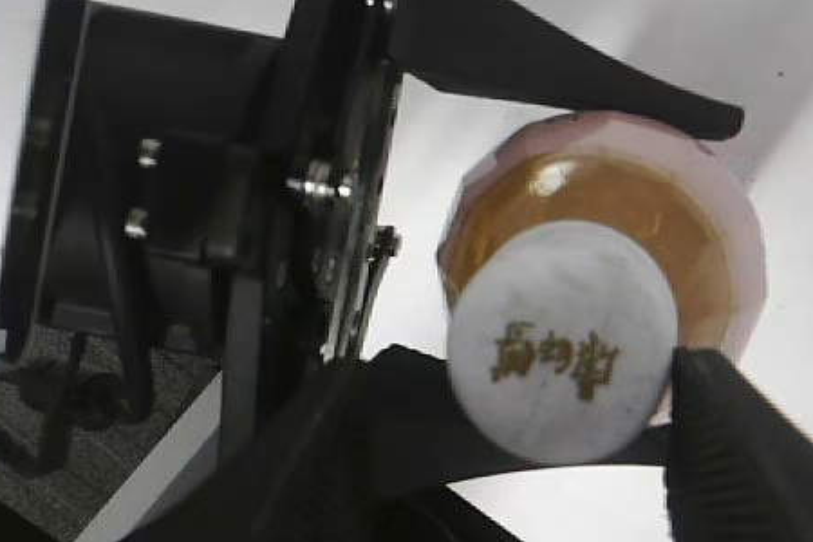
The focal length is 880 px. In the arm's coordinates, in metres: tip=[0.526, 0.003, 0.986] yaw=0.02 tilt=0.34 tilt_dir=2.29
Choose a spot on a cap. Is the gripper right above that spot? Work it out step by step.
Cap: pixel (562, 338)
Going straight down, the gripper lands at: (520, 422)
Offset right in the image: about 0.007 m
Offset up in the image: about 0.014 m
Image right, in the arm's axes = (cos(yaw), sin(yaw)) = (cos(0.02), sin(0.02)) = (1.000, 0.020)
Image up, in the arm's axes = (-sin(yaw), cos(yaw)) = (-0.020, 1.000)
Move = offset right * image right + offset up * image up = 0.007 * (1.000, 0.020) + 0.014 * (-0.020, 1.000) = (0.007, 0.014) m
Goal = tip + move = (0.526, 0.003) + (0.007, 0.014) = (0.533, 0.017) m
Length of the move = sqrt(0.007^2 + 0.014^2) = 0.016 m
Lined up (within 0.02 m)? 0.016 < 0.02, so yes
